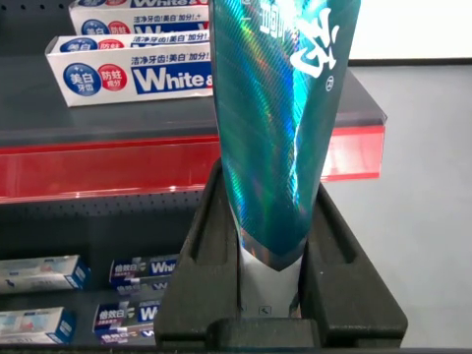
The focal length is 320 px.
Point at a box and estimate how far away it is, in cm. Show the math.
Position in the image: (49, 273)
Endpoints: (13, 260), (16, 292)
Size in pixels = √((16 - 13)² + (292 - 260)²) = 32 px
Real size ≈ 5.9 cm
Distance = focal length · real size / size in pixels = 320 · 5.9 / 32 = 59.0 cm
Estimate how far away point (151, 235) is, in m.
0.666
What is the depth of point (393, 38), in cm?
185.4
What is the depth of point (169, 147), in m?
0.234
